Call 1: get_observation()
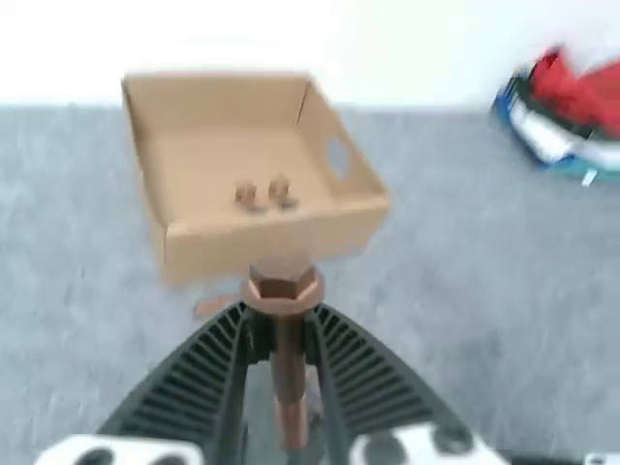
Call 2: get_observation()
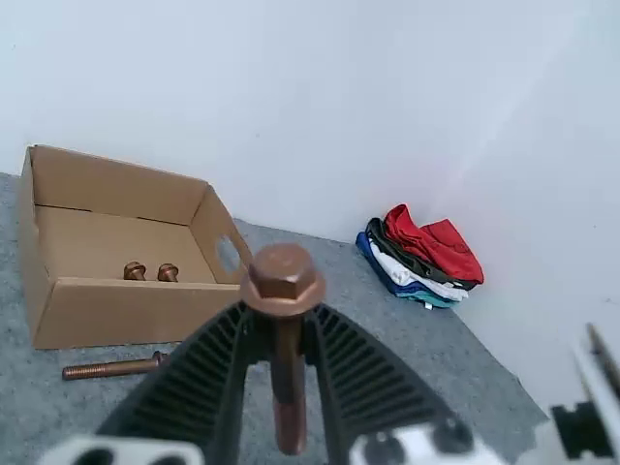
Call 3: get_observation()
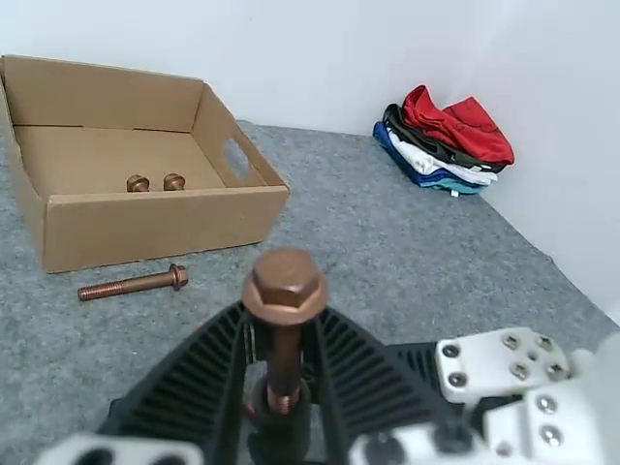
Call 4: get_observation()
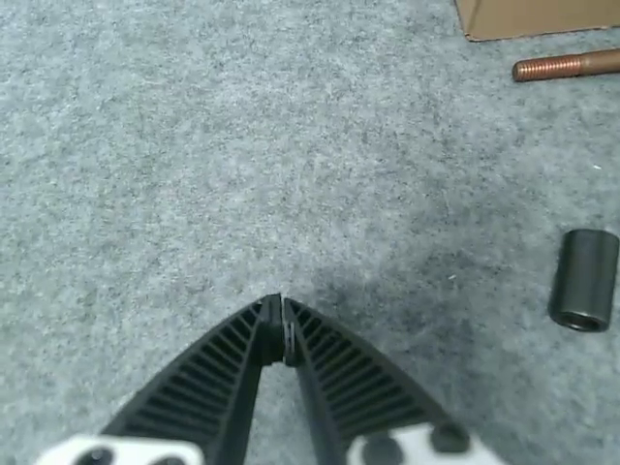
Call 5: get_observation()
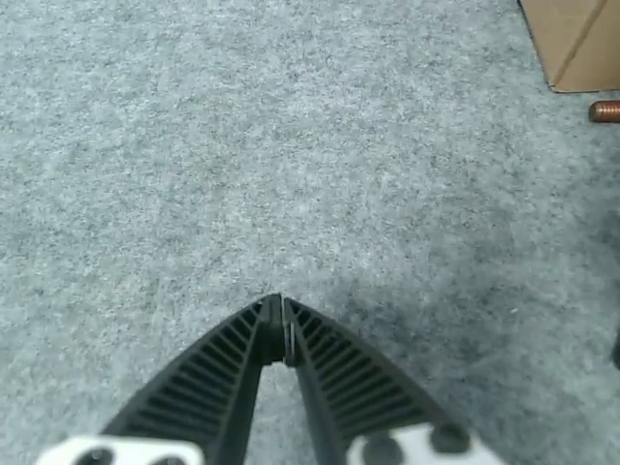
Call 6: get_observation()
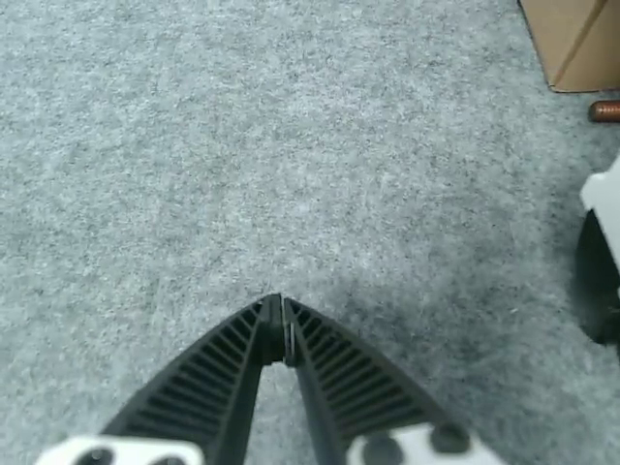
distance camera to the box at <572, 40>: 19.2 centimetres
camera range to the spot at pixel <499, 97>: 21.4 centimetres
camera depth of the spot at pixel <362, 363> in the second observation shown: 9.4 centimetres
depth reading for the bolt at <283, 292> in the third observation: 10.1 centimetres
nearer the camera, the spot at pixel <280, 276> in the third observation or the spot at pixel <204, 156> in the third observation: the spot at pixel <280, 276> in the third observation
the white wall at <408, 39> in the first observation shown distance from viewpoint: 53.7 centimetres
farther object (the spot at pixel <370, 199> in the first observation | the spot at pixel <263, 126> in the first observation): the spot at pixel <263, 126> in the first observation
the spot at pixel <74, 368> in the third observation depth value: 26.3 centimetres
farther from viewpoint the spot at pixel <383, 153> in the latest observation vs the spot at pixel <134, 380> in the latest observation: the spot at pixel <383, 153> in the latest observation
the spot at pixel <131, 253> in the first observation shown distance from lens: 35.2 centimetres
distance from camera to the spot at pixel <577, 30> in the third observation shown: 60.8 centimetres
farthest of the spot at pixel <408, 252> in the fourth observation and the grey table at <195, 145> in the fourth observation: the grey table at <195, 145> in the fourth observation
